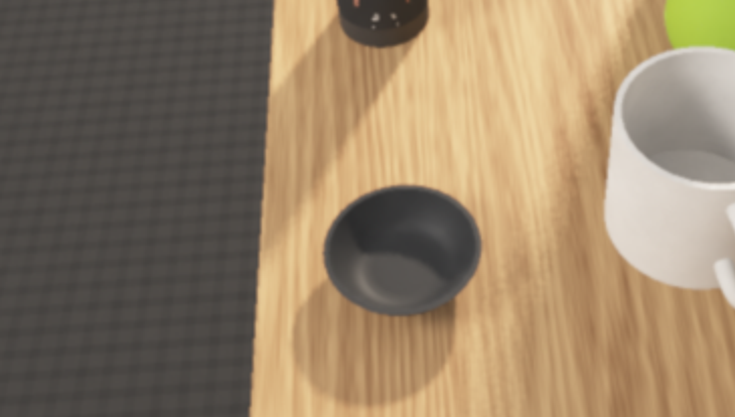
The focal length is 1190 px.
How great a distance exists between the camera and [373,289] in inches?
23.61

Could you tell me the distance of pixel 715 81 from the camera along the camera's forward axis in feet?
1.93

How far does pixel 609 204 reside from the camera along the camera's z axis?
598mm

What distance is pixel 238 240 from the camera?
1556mm

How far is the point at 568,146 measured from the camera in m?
0.65

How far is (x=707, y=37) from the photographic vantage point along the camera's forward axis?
0.62 metres
